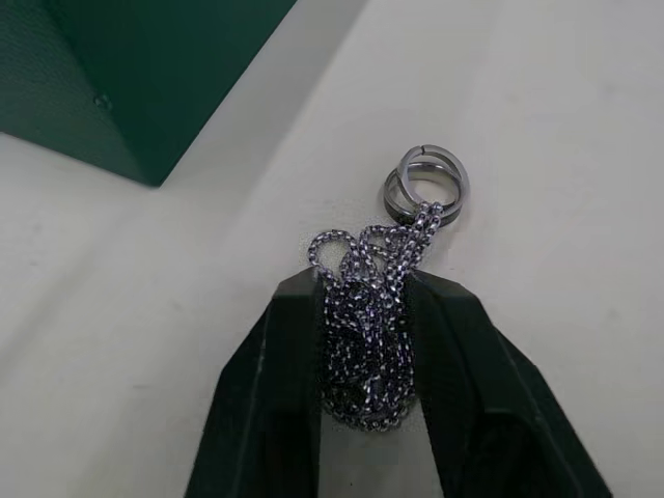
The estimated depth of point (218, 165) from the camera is 12.5 centimeters.
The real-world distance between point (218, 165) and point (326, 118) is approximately 3.9 centimeters.
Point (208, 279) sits 10.6 centimeters from the camera.
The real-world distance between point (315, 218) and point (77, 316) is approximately 6.6 centimeters.
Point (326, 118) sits 13.4 centimeters from the camera.
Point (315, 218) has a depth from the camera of 11.5 centimeters.
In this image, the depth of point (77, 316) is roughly 10.1 centimeters.
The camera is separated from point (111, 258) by 10.9 centimeters.
